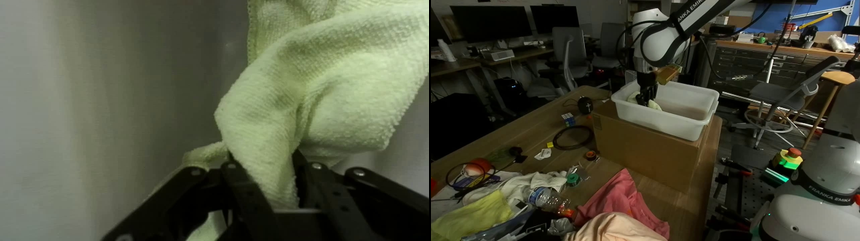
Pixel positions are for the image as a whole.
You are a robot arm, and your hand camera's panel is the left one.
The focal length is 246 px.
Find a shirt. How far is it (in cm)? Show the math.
Position in the image: (348, 111)
Edges: (248, 65), (399, 122)
Size in the image = sqrt((399 - 248)^2 + (122 - 65)^2) = 161 px
True size ≈ 7.9 cm
Distance = focal length * true size / size in the image = 246 * 7.9 / 161 = 12.1 cm
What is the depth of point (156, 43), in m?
0.154
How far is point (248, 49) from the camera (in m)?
0.151
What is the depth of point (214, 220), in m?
0.144
